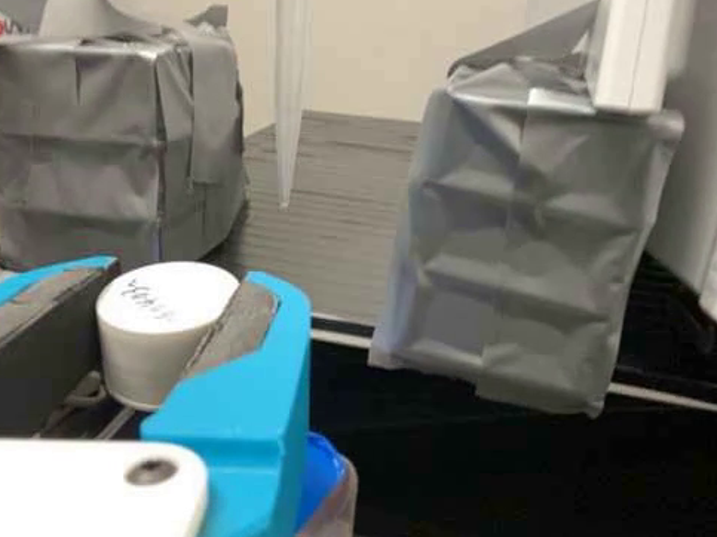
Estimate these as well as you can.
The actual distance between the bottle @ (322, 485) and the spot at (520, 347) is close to 9 cm.
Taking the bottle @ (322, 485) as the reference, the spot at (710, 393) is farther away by 4 cm.
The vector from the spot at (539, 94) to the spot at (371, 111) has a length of 65 cm.
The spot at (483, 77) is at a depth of 23 cm.
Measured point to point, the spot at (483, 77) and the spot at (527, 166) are 4 cm apart.
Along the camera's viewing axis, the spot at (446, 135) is 23 cm out.
